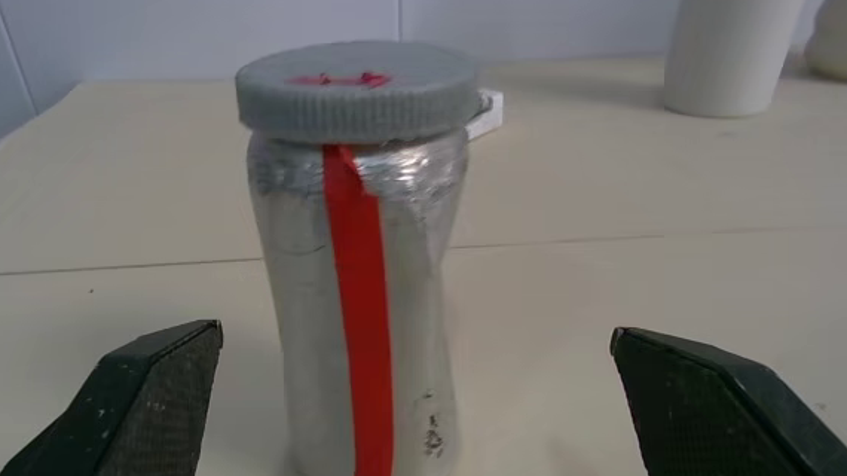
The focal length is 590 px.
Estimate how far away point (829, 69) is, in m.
0.47
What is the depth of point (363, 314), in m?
0.12
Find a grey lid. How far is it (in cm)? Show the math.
Position in the image: (344, 92)
Edge pixels: (238, 98), (476, 86)
Apparent size = √((476 − 238)² + (98 − 86)²) = 238 px
Real size ≈ 4.4 cm
Depth = focal length × real size / apparent size = 590 × 4.4 / 238 = 10.9 cm
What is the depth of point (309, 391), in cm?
13.6
